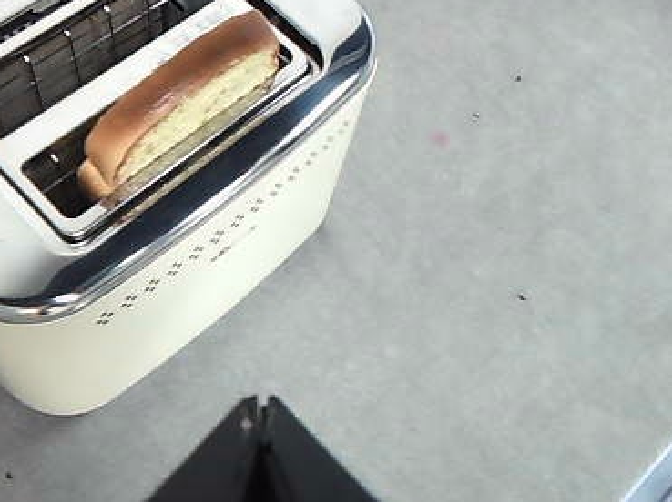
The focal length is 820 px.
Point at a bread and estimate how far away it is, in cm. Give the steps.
Position in the image: (228, 66)
Edges: (84, 162), (274, 36)
Apparent size = √((274 - 84)² + (162 - 36)²) = 228 px
True size ≈ 10.2 cm
Distance = focal length · true size / apparent size = 820 · 10.2 / 228 = 36.7 cm
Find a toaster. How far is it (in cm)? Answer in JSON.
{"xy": [70, 291], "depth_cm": 34.3}
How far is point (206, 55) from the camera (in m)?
0.358
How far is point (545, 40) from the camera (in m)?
0.662
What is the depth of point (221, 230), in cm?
39.9
